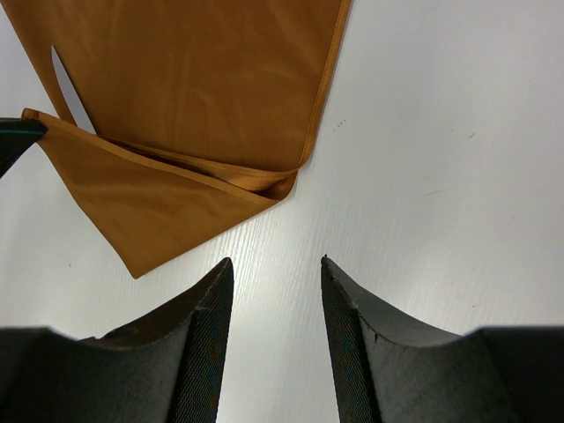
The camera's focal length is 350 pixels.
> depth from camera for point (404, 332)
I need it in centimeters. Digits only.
6.8
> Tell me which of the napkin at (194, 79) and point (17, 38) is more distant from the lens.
point (17, 38)
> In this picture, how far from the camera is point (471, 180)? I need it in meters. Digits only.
0.269
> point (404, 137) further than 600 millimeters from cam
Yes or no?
no
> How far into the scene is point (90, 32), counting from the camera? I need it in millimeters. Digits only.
356
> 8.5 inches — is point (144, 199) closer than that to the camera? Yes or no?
no
